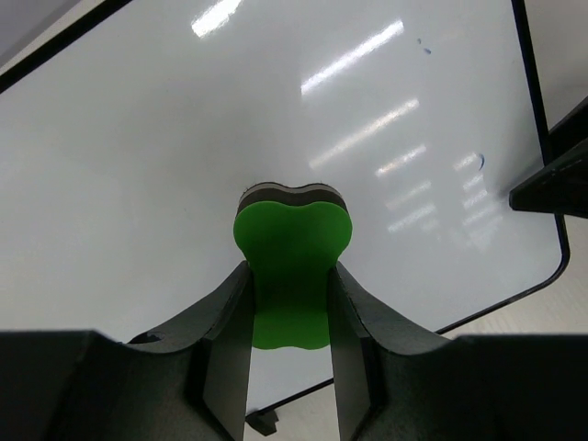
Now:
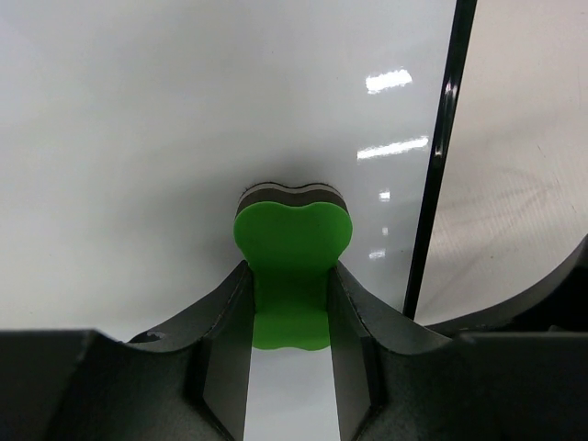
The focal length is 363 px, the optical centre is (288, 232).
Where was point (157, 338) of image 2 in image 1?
on the gripper
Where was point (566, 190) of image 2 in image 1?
out of view
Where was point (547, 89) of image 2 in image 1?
out of view
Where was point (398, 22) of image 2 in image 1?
out of view
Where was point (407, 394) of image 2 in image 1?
on the gripper
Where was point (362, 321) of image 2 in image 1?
on the gripper
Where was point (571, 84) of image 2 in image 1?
out of view
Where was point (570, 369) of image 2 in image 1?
on the gripper
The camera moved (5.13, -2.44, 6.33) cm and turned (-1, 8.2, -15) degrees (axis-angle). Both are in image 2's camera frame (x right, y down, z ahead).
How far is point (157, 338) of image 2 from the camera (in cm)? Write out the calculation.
Same point in image 1: it moves with the camera, so can't triangulate
Depth ~ 7.4 cm
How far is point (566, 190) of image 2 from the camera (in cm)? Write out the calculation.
Same point in image 1: out of view, so can't triangulate
Depth ~ 23.9 cm
